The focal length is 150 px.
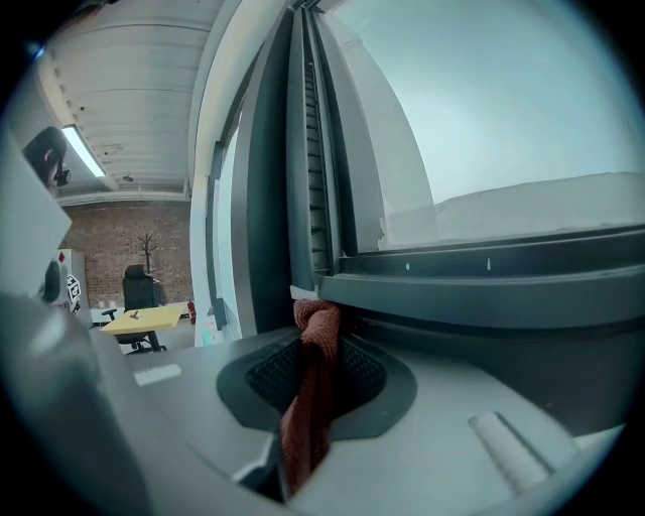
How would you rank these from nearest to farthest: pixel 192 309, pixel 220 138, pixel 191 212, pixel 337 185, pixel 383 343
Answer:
1. pixel 383 343
2. pixel 337 185
3. pixel 220 138
4. pixel 191 212
5. pixel 192 309

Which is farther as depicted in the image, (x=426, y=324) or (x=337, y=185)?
(x=337, y=185)

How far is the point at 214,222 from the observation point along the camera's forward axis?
4.885 ft

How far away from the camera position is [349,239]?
0.370 ft

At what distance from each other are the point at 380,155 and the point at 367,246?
10.6 centimetres

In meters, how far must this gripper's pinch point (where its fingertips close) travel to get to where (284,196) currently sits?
0.10

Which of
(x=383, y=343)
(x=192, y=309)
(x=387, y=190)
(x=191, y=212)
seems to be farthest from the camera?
(x=192, y=309)

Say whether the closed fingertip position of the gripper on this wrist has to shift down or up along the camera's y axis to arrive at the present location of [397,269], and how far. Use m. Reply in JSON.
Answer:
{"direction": "up", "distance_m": 0.044}

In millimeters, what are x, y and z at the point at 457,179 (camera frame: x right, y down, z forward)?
(111, -60, 94)

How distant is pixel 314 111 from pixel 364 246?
12.8 centimetres

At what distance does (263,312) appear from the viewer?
0.11 metres

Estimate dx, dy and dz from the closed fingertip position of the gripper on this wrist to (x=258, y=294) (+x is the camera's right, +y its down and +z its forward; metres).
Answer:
(-0.041, -0.021, 0.002)

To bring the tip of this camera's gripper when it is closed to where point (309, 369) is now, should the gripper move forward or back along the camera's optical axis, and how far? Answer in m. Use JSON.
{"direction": "back", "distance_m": 0.024}

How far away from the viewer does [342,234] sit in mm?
114

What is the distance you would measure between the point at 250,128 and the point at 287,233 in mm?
108

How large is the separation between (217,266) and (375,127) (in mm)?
1855

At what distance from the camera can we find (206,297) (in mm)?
1896

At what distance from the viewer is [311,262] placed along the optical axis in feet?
0.32

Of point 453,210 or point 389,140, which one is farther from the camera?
point 389,140

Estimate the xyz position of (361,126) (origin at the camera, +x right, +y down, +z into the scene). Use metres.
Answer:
(0.044, -0.141, 0.138)

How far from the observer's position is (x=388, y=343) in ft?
0.29

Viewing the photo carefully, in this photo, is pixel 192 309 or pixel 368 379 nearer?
pixel 368 379

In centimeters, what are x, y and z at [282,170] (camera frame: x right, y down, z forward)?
(-3.4, -7.1, 12.1)

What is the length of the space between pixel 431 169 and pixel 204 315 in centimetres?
258.9

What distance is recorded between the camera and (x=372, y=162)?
141 mm

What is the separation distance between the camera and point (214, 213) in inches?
58.72

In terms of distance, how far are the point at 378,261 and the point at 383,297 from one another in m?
0.03
